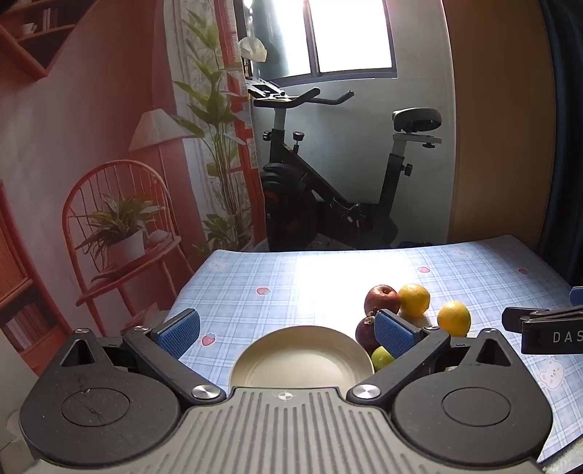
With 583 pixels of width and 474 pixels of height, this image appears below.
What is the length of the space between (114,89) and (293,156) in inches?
32.28

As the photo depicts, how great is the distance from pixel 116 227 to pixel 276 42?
1.330 metres

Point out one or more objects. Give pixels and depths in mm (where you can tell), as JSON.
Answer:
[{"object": "red chair", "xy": [120, 233], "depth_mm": 726}, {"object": "bright window", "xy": [350, 37]}]

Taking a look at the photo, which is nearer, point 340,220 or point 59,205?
point 59,205

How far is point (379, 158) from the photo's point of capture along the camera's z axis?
4.041 ft

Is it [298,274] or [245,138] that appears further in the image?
[245,138]

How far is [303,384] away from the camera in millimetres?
349

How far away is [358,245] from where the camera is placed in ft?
4.060

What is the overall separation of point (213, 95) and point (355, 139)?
2.342 feet

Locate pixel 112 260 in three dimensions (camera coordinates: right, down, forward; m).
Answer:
(-0.541, 0.044, 0.713)

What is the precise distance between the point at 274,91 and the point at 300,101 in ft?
0.747

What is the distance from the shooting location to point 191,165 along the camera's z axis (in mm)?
895

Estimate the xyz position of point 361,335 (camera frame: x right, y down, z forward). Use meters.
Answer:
(0.115, 0.140, 0.400)

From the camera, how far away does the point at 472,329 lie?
371 mm

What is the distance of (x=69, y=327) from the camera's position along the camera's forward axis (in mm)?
591

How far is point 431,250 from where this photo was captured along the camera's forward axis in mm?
599

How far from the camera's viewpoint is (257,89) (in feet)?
3.443

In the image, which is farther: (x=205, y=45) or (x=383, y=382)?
(x=205, y=45)
